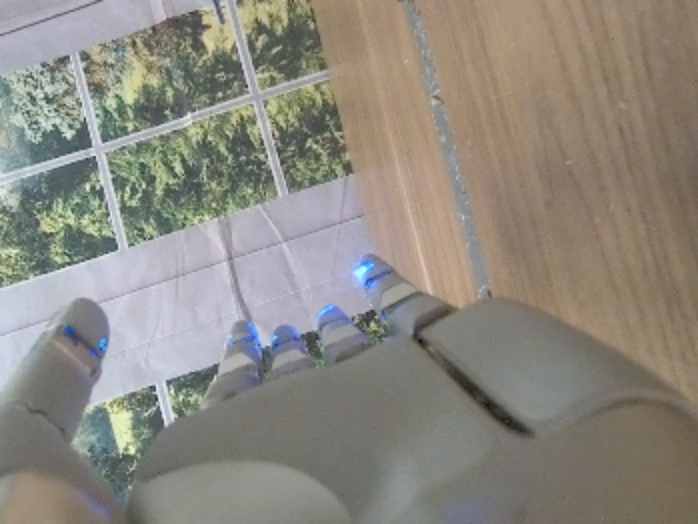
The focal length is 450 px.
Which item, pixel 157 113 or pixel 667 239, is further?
pixel 157 113

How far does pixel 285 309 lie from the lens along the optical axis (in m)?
0.512

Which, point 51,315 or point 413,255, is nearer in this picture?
point 413,255

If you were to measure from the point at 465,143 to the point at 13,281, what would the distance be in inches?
19.46

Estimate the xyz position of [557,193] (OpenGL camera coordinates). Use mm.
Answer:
(80, 25, -194)

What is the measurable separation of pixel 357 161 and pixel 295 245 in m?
0.111

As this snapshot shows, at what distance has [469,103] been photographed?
0.241 metres

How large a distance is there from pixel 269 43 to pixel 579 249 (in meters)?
0.447

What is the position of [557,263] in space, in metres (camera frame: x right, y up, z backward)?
(0.085, 0.000, -0.206)

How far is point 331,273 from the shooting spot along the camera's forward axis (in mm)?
525

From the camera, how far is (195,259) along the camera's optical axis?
1.620 ft

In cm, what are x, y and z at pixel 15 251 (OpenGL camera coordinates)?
(-38.5, 1.1, -45.8)

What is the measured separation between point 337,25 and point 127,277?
1.099ft

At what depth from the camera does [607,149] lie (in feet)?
0.542

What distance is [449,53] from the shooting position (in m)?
0.248

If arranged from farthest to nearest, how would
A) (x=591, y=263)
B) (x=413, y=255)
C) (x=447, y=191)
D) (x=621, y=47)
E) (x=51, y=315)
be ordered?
1. (x=51, y=315)
2. (x=413, y=255)
3. (x=447, y=191)
4. (x=591, y=263)
5. (x=621, y=47)

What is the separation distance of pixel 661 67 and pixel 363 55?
0.930 feet

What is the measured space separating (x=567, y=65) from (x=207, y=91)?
433mm

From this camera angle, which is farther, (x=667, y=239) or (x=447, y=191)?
(x=447, y=191)

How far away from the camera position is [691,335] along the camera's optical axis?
0.154 metres

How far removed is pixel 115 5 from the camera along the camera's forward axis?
49.4 cm

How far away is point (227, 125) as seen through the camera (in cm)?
51.0

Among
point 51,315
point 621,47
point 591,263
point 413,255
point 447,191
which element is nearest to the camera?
point 621,47
